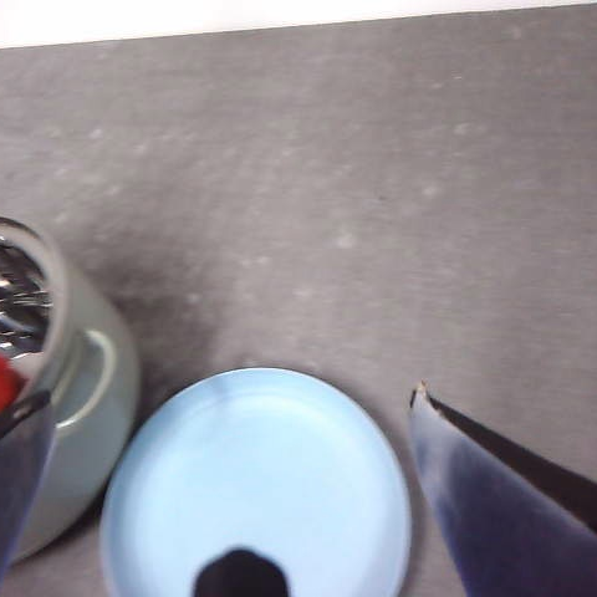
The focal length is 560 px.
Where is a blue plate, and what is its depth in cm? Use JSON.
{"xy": [226, 490], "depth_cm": 38.8}
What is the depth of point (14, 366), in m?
0.482
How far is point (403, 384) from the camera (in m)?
0.402
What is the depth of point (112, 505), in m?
0.080
